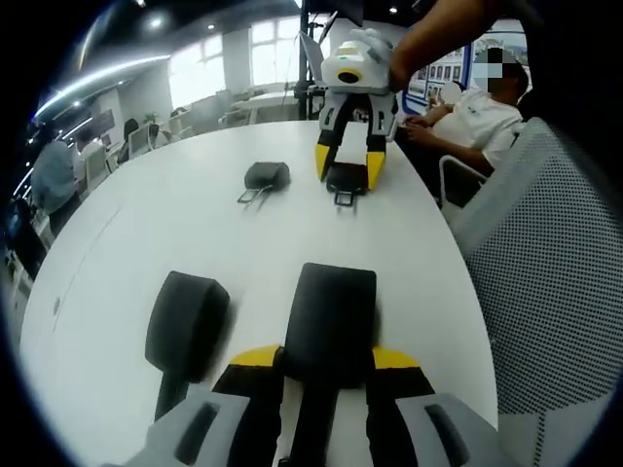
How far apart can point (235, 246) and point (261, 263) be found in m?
0.037

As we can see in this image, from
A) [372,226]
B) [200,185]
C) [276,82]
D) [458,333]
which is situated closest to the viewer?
[458,333]

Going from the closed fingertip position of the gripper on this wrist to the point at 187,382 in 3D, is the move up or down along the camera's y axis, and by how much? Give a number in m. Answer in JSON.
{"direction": "down", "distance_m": 0.033}

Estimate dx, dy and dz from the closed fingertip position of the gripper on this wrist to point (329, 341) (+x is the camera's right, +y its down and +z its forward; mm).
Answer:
(1, -12, -19)

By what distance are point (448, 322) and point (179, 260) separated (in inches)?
9.82

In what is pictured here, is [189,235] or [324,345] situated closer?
[324,345]

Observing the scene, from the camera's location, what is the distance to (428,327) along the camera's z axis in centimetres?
12.8

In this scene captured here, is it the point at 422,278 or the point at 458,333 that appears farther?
the point at 422,278

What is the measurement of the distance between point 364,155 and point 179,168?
0.387 metres

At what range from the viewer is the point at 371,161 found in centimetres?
22.7

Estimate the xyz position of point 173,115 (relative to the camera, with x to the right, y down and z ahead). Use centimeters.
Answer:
(-295.6, -270.2, 267.5)

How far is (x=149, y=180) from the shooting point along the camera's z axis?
0.331 metres

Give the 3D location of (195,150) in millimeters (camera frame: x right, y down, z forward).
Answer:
(-335, -265, 429)

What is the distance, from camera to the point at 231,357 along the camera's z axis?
116 mm

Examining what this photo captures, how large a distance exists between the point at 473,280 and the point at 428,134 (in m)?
0.759

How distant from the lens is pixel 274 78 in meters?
2.990

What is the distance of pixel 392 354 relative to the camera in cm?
9.2

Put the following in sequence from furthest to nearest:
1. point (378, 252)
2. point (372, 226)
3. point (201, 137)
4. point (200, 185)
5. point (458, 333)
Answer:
point (201, 137) → point (200, 185) → point (372, 226) → point (378, 252) → point (458, 333)

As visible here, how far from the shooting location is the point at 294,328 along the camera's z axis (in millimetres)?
104

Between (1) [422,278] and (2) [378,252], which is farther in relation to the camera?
(2) [378,252]

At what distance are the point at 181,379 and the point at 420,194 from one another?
0.321 m

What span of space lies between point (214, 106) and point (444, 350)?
9.833 ft

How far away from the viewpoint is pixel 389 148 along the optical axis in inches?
14.54

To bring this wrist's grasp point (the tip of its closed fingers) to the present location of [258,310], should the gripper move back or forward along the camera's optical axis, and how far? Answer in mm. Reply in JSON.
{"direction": "forward", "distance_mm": 26}

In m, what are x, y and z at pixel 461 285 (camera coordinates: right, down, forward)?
(0.127, 0.033, 0.151)

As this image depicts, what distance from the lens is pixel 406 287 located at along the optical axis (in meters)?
0.153

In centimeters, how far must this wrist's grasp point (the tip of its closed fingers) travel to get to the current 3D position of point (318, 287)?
3.7
